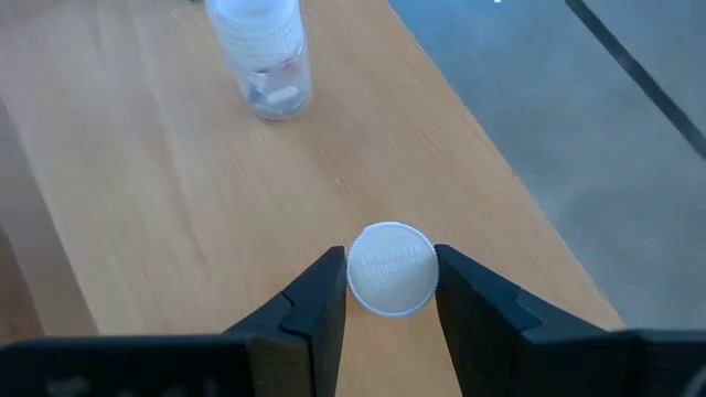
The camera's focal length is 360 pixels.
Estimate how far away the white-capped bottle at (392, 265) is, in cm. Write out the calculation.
Actual size ≈ 2.5 cm
Edges: (392, 222), (392, 317)
Size in pixels = 317 - 222 = 95 px
Distance = focal length * actual size / size in pixels = 360 * 2.5 / 95 = 9.5 cm
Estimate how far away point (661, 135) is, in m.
1.220
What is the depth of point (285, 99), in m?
0.159
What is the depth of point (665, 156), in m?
1.200
